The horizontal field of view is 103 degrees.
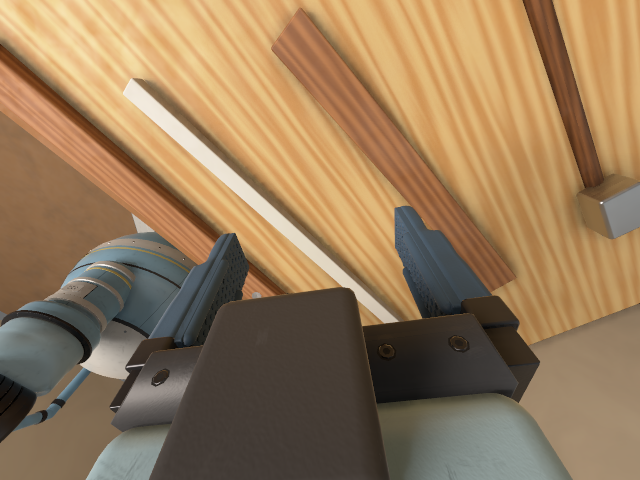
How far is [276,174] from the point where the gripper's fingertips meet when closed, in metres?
0.315

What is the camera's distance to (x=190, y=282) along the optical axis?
0.389 feet

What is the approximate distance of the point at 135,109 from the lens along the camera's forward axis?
397mm

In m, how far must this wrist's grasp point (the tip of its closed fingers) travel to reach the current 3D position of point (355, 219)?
0.334

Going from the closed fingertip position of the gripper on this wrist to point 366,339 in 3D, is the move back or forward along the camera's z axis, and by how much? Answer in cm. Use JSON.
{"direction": "back", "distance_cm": 9.0}

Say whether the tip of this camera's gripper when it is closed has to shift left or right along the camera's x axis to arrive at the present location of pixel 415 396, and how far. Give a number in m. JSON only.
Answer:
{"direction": "right", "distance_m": 0.023}

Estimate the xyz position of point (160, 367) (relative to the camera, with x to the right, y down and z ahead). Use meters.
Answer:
(-0.045, 0.036, 0.072)

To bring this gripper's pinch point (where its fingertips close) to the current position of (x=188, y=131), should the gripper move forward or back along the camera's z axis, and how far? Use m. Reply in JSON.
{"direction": "forward", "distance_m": 0.230}

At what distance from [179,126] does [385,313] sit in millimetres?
525

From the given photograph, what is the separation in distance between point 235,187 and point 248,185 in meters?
0.023

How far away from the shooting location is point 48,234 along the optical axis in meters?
1.444

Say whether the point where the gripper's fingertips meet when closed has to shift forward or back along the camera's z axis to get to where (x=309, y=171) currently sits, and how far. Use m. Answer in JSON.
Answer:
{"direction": "forward", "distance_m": 0.280}

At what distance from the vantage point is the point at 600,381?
146.0 centimetres

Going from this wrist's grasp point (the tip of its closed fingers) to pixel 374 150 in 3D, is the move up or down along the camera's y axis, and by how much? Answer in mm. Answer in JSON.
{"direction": "up", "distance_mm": 140}

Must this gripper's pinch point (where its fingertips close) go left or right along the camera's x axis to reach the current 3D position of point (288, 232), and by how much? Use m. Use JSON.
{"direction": "left", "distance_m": 0.056}

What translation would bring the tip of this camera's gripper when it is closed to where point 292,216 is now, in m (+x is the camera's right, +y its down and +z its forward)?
(-0.050, -0.044, 0.325)

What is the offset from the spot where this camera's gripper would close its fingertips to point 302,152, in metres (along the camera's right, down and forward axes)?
(-0.027, -0.145, 0.265)

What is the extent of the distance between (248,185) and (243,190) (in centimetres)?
1.3

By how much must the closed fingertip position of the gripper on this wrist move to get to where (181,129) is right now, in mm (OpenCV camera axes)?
(-208, -167, 229)

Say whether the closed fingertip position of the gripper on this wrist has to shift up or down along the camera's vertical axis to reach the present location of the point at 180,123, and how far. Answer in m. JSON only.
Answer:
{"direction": "up", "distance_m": 0.175}
